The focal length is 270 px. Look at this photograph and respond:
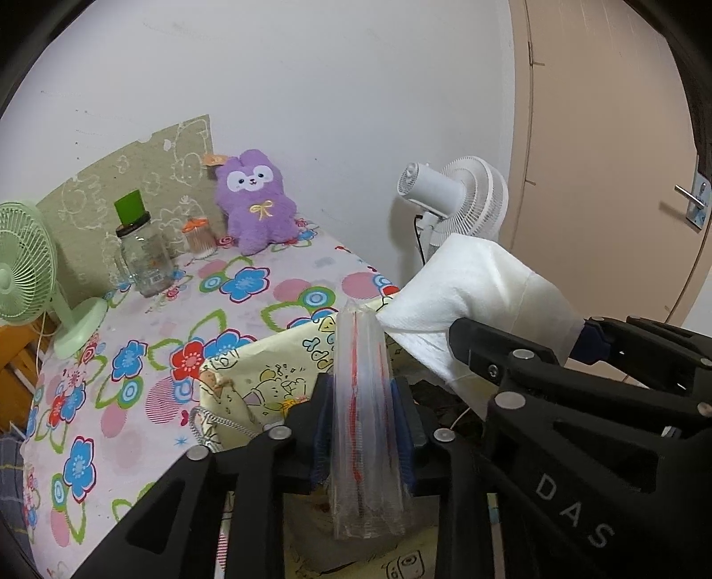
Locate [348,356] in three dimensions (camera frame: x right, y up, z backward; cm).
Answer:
(-0.4, -1.8, -11.2)

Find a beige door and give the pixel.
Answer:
[622,177]

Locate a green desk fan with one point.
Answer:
(26, 263)

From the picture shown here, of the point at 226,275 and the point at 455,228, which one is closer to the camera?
the point at 226,275

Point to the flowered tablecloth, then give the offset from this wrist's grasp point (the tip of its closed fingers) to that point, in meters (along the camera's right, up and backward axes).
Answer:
(134, 356), offset (-0.316, -0.028, -0.155)

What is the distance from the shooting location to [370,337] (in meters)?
0.12

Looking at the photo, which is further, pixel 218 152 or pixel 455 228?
pixel 455 228

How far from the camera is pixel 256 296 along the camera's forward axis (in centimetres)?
36.6

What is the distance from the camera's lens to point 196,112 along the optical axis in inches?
14.16

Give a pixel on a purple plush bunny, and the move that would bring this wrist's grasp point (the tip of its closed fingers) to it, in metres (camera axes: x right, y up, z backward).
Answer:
[256,205], offset (-0.180, 0.222, -0.305)

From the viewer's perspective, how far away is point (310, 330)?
173 millimetres

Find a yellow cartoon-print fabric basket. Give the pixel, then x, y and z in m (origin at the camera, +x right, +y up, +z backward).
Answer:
(263, 369), at (-0.063, -0.039, -0.170)

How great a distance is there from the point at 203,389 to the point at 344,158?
2.065 feet

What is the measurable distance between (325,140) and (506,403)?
0.66 meters

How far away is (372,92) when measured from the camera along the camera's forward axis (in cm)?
52.2

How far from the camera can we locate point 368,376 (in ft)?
0.35

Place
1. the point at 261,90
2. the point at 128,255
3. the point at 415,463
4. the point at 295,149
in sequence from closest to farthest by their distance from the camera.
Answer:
the point at 415,463 → the point at 128,255 → the point at 261,90 → the point at 295,149

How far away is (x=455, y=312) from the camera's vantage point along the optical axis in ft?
0.38

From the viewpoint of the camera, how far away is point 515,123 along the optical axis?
0.74 m

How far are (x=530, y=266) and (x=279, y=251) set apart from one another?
101.7cm

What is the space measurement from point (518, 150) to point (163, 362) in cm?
122.6

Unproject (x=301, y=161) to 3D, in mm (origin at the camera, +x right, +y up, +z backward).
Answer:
(-132, 342, -551)

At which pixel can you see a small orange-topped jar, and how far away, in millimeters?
(198,238), 445 millimeters
